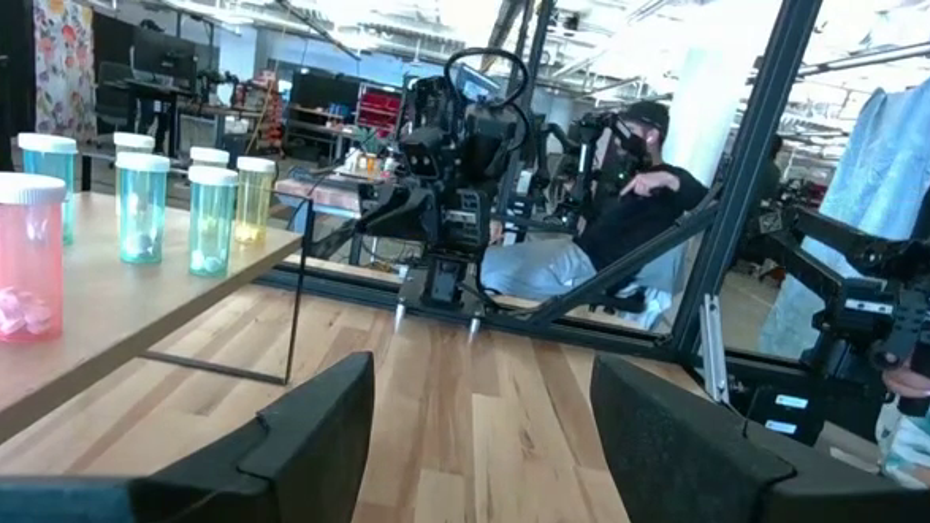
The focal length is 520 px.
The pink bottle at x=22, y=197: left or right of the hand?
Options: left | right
left
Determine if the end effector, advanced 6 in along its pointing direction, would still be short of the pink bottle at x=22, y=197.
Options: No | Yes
No
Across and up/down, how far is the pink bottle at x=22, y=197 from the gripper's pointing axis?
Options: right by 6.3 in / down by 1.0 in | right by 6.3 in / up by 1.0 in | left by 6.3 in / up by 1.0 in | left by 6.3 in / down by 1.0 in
left by 6.3 in / up by 1.0 in
